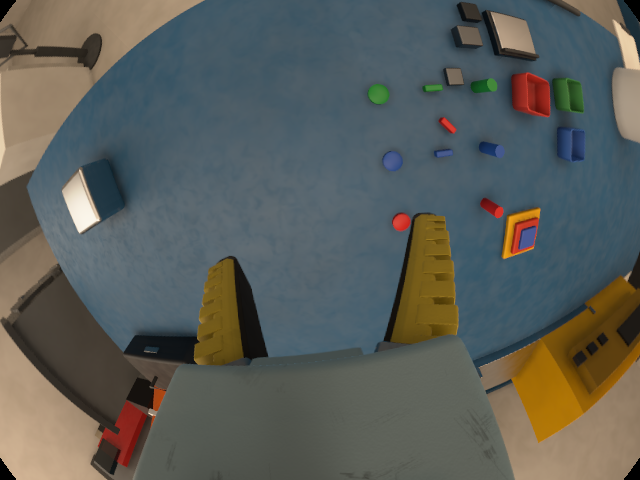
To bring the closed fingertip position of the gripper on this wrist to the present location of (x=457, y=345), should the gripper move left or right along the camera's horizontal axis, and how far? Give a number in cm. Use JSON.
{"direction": "right", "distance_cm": 2.7}

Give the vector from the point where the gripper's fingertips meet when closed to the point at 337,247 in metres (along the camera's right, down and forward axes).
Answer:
(0.032, 0.006, 0.328)

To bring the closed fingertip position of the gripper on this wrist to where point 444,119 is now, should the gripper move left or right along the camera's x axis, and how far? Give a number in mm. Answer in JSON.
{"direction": "right", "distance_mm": 212}

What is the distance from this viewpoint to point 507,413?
174.5cm

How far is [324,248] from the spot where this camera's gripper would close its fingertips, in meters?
0.330

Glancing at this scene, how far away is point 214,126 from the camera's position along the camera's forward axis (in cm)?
36.0

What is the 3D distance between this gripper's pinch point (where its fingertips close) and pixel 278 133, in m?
0.307

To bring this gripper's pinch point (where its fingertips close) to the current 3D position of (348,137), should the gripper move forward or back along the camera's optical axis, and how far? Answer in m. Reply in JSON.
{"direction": "forward", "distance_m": 0.228}

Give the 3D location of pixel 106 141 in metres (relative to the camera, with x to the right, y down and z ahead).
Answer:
(-0.511, -0.236, 0.355)

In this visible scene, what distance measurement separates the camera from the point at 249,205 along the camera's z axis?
0.431m

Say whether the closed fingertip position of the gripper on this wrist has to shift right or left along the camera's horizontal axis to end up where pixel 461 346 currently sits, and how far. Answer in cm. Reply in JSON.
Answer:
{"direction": "right", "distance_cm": 2.8}

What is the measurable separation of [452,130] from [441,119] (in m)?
0.028

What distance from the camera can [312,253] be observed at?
0.477 metres

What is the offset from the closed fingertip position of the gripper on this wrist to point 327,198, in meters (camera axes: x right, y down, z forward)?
(0.011, -0.085, 0.281)

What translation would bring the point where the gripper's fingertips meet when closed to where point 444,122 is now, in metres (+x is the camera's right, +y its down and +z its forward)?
(0.213, -0.213, 0.189)

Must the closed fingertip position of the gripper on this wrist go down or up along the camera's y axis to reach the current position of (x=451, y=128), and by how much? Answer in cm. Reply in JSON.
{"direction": "up", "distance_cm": 20.5}

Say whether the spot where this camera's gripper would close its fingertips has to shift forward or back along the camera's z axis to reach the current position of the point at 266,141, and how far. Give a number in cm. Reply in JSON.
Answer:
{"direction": "forward", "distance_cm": 23.4}

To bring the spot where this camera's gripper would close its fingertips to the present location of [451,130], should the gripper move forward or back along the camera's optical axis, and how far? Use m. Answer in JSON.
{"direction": "forward", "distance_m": 0.194}
